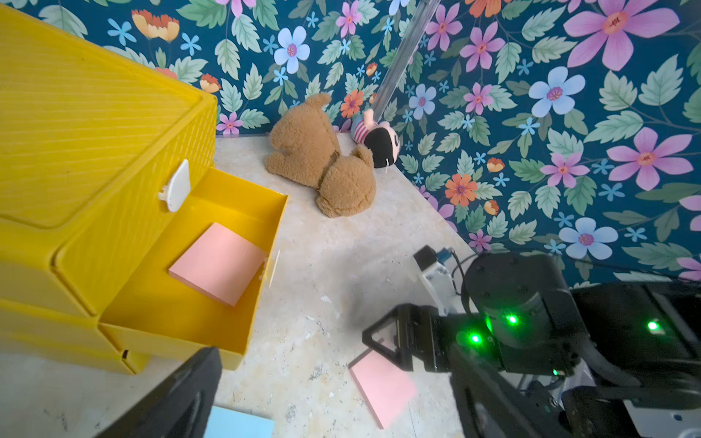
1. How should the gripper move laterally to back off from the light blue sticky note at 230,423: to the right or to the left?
right
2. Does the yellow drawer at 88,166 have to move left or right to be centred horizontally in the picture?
right
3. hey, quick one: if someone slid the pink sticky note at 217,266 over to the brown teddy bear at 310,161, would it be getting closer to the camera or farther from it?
farther
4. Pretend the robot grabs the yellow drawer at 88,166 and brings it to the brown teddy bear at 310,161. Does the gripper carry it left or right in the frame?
right
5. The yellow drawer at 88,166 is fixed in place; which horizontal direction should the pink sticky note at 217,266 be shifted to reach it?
left
